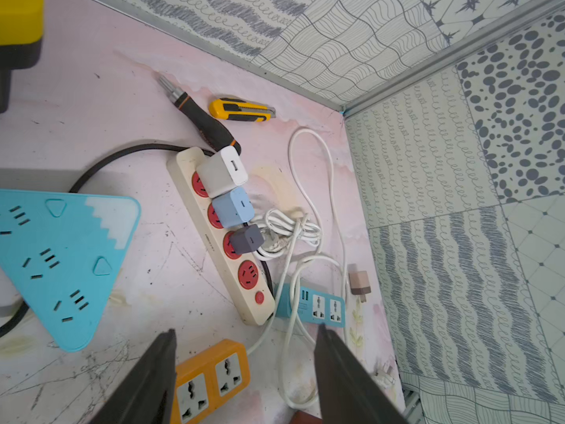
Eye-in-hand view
What's the camera depth reading for pixel (192, 113)? Round it. Don't use digits.
Answer:
Thirty-seven centimetres.
What's the z-distance of the beige power strip located at (222, 248) from the camera? Round it. Don't use digits.
Answer:
Thirty-five centimetres.
Along the viewing direction, how far away is the orange strip located at (208, 380)? Round it. Don't use digits.
Answer:
Thirty centimetres.
Please tell me the depth of pixel (272, 246) as seen from the camera. Round it. Don't use digits.
Answer:
Forty-three centimetres.
From where the camera sits, does pixel (512, 128) lie nearer than pixel (56, 357)? Reply YES or NO.
Answer:
NO.
Compare the depth of pixel (473, 62) and pixel (124, 301); which is closer to the camera?
Answer:
Pixel (124, 301).
Find the distance between the beige power strip located at (222, 248) and the orange strip located at (208, 380). Round it. Don't use digits.
Answer:
Fourteen centimetres.
Camera distance of pixel (28, 304)? Round it. Don't use digits.
Answer:
Nineteen centimetres.
